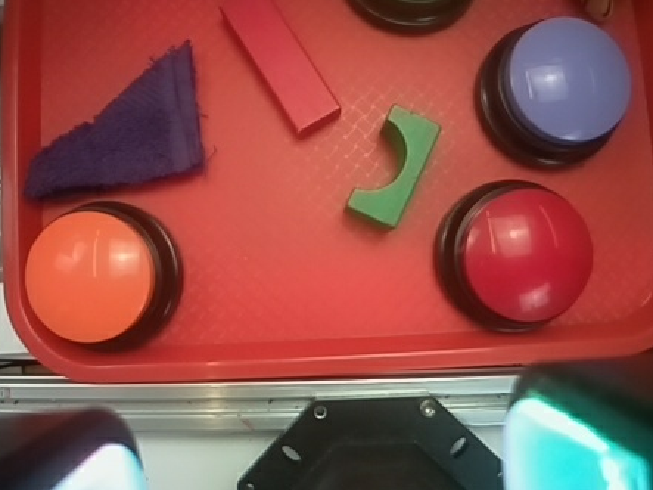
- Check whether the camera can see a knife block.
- no
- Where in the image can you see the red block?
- (277, 58)
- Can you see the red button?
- yes
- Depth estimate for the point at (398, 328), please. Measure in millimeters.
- 281 mm
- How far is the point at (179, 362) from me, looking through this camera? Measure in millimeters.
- 268 mm
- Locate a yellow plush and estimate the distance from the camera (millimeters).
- I don't see the yellow plush anywhere in the frame.
